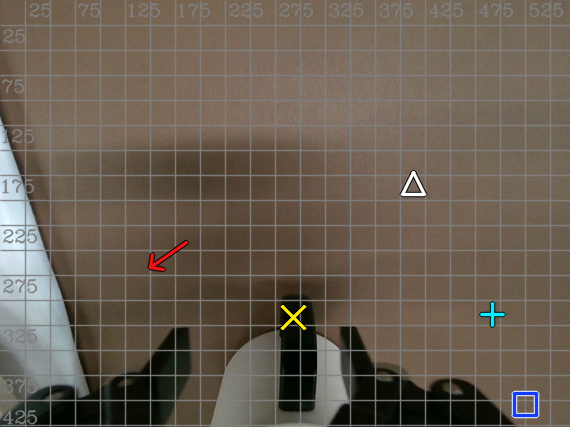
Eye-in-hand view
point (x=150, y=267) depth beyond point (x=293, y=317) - 4.2 cm.
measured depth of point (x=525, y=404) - 23.3 cm.
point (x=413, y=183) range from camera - 20.0 cm.
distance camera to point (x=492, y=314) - 21.9 cm.
